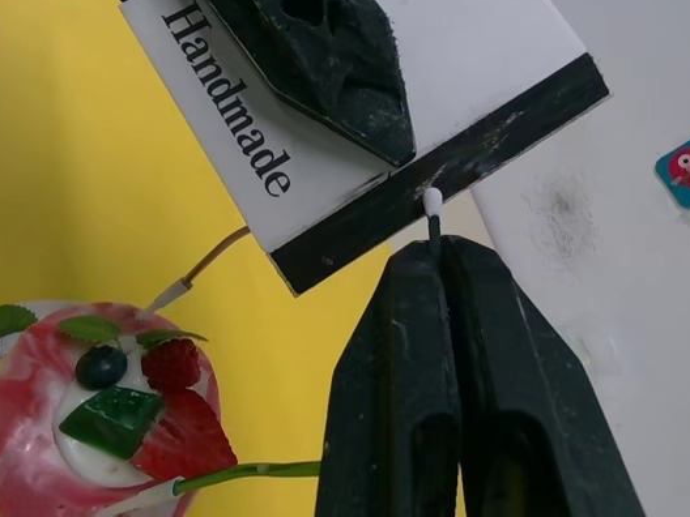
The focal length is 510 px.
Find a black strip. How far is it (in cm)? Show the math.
Position in the image: (570, 92)
Edge pixels: (283, 274), (599, 74)
Apparent size = √((599 − 283)² + (274 − 74)²) = 374 px
Actual size ≈ 8.5 cm
Distance from the camera = focal length × actual size / apparent size = 510 × 8.5 / 374 = 11.6 cm
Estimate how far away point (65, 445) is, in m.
0.148
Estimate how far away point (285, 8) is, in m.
0.106
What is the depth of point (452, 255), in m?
0.091
